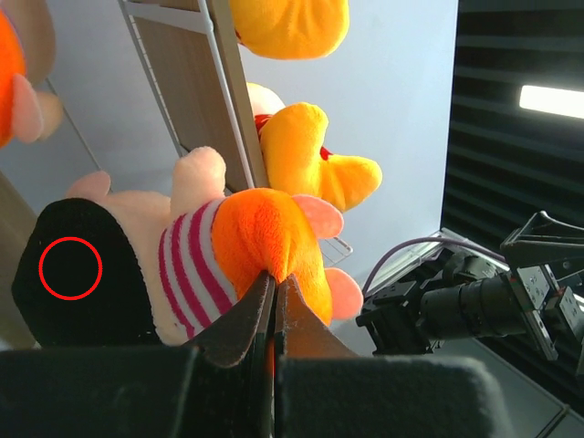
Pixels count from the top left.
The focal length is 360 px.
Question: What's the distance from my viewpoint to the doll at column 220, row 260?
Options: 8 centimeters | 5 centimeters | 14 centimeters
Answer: 14 centimeters

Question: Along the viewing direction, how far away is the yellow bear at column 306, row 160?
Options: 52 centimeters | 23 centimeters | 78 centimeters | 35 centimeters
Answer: 23 centimeters

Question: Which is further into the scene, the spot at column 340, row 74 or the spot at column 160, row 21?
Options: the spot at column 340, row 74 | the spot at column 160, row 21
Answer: the spot at column 340, row 74

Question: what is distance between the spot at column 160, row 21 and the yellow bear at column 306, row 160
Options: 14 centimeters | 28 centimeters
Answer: 14 centimeters

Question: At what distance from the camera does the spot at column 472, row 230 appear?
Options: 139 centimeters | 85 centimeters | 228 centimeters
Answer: 228 centimeters

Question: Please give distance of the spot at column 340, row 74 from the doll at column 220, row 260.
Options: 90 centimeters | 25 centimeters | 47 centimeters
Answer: 47 centimeters

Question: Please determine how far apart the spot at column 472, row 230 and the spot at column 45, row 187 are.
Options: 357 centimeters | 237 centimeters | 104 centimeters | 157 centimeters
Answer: 237 centimeters

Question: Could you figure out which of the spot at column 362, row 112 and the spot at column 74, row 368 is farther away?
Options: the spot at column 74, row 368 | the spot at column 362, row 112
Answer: the spot at column 362, row 112

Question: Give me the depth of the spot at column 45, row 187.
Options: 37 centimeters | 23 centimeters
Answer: 37 centimeters

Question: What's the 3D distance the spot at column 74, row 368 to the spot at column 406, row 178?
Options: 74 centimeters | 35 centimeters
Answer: 74 centimeters

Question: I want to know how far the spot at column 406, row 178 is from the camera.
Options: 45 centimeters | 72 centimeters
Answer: 72 centimeters

